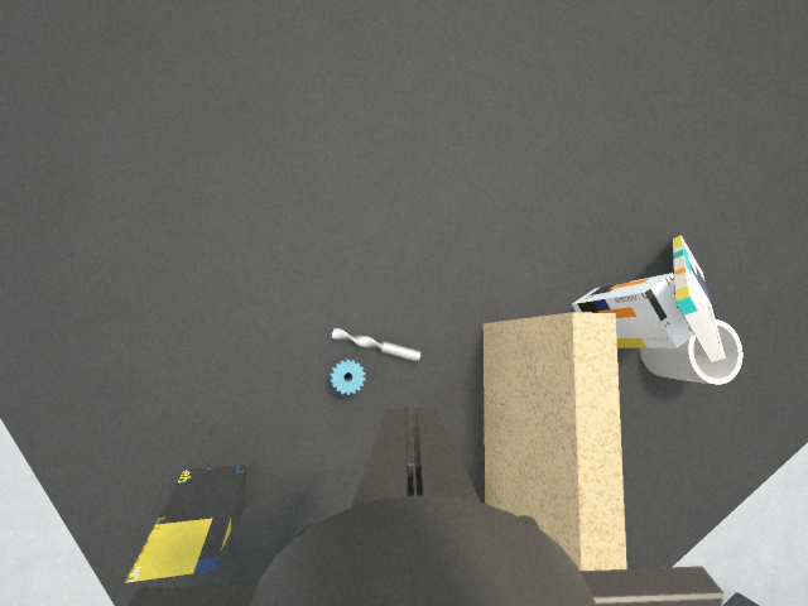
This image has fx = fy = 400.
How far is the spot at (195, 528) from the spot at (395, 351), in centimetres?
18.4 cm
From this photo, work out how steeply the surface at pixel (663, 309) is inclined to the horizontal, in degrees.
1°
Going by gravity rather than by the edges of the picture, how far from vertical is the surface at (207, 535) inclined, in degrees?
19°
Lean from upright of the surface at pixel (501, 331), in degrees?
0°
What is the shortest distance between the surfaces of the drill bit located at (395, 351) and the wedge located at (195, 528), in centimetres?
12.0 cm
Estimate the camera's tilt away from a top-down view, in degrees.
12°
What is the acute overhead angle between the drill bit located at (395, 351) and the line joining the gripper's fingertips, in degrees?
18°
